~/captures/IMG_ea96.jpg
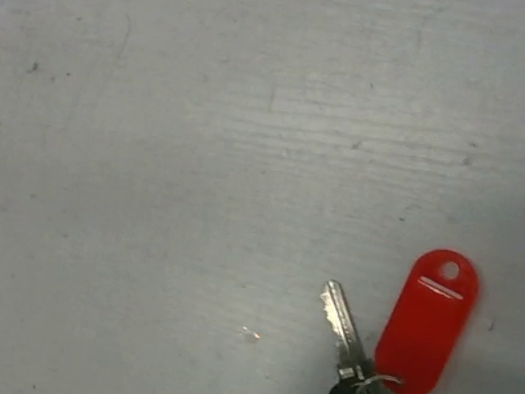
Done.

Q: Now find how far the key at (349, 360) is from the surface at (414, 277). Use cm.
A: ~3.5 centimeters
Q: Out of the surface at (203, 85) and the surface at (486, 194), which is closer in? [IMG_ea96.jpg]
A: the surface at (486, 194)
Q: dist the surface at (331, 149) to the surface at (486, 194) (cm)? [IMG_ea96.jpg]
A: ~4.8 centimeters
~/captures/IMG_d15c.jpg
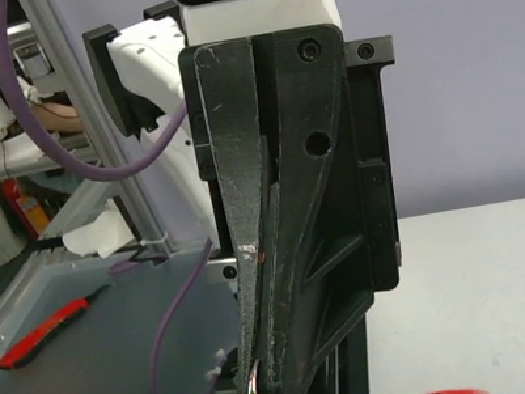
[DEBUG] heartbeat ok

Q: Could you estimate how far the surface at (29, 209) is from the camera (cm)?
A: ~230.1 centimeters
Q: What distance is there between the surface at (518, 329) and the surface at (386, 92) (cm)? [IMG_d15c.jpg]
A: ~34.7 centimeters
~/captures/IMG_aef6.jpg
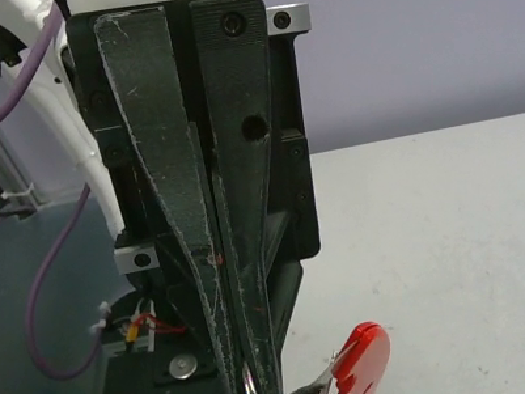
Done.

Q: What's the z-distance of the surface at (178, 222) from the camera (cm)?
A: ~13.5 centimeters
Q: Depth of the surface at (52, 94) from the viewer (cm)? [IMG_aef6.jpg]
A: ~47.1 centimeters
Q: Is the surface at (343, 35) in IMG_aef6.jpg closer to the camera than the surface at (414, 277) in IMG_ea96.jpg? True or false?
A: false
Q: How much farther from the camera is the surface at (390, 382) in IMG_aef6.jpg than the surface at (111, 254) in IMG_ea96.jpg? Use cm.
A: 28.5 centimeters
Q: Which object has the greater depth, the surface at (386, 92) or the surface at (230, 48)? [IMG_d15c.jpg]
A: the surface at (386, 92)
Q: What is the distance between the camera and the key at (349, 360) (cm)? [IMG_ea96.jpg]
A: ~16.1 centimeters
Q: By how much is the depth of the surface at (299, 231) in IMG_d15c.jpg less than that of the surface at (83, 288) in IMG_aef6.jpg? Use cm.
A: 51.3 centimeters
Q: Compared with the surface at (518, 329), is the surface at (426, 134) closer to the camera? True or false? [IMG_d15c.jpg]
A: false
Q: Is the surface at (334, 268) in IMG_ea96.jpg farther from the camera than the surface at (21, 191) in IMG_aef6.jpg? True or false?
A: false
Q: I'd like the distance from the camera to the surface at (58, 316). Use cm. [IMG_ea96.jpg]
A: ~20.8 centimeters
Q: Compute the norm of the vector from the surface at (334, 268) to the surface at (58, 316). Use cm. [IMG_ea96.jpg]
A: ~11.6 centimeters
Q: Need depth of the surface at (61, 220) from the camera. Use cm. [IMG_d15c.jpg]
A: ~102.8 centimeters
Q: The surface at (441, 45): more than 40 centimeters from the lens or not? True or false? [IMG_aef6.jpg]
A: true
